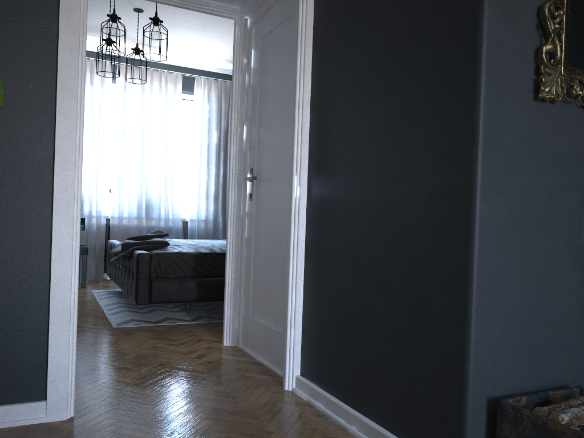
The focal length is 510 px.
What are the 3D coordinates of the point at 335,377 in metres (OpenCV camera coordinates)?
(0.19, 0.66, 2.22)

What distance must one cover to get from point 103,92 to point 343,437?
5.65 m

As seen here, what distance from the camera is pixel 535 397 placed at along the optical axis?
1580mm

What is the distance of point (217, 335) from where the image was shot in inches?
144

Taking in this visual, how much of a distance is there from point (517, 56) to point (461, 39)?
0.59ft

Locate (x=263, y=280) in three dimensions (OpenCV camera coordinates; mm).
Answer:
(-174, 325, 3052)

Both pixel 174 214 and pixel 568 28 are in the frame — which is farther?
pixel 174 214

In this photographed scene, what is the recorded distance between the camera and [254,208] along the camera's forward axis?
3.21 meters

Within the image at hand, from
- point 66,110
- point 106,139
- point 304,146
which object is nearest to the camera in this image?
point 66,110

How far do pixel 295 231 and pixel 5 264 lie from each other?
4.12 feet

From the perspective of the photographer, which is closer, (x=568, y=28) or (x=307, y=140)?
(x=568, y=28)

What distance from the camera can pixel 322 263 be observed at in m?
2.35

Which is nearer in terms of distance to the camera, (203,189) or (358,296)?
(358,296)

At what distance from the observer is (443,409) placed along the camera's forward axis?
162 cm

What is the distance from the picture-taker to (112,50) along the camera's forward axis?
189 inches

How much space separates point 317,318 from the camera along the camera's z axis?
7.79ft

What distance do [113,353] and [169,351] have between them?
0.33 meters

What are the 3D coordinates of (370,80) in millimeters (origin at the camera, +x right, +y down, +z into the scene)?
(319, -593, 2040)

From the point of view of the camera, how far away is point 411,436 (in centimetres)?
176

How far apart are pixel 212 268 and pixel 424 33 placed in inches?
115

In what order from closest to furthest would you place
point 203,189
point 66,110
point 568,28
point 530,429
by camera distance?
point 530,429
point 568,28
point 66,110
point 203,189

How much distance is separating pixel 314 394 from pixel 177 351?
1186 mm

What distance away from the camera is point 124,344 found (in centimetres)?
330
